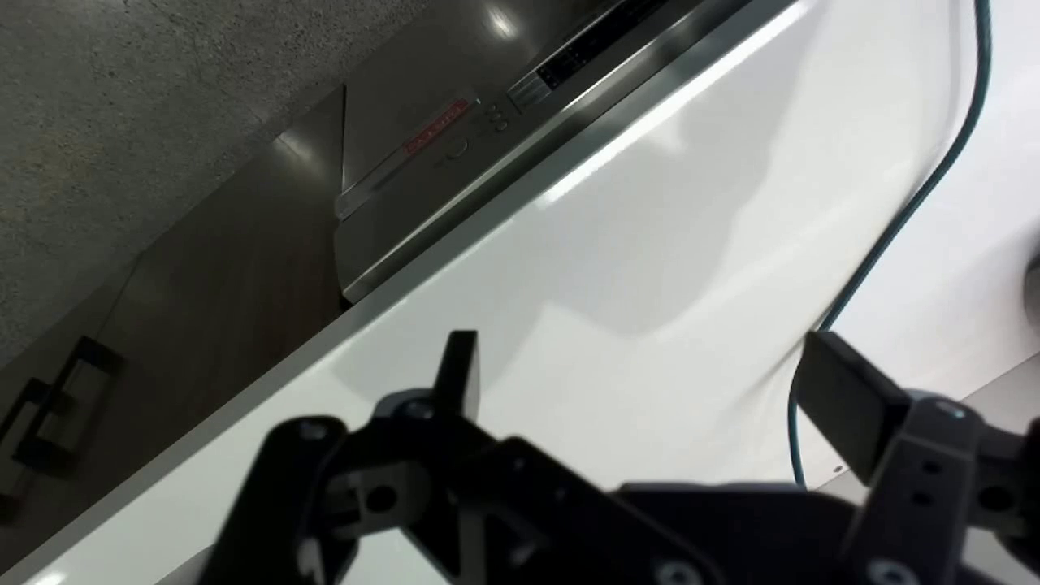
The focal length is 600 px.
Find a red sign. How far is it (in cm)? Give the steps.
Location: (457, 108)
Opposite edges: (405, 152), (467, 100)
Size in pixels = √((467 - 405)² + (152 - 100)²) = 81 px
Actual size ≈ 7.8 cm
Depth = focal length · actual size / size in pixels = 600 · 7.8 / 81 = 57.8 cm
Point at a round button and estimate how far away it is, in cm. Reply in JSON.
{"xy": [457, 149], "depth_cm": 50.2}
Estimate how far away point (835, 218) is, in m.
0.519
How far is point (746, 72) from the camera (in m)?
0.420
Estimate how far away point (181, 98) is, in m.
1.124
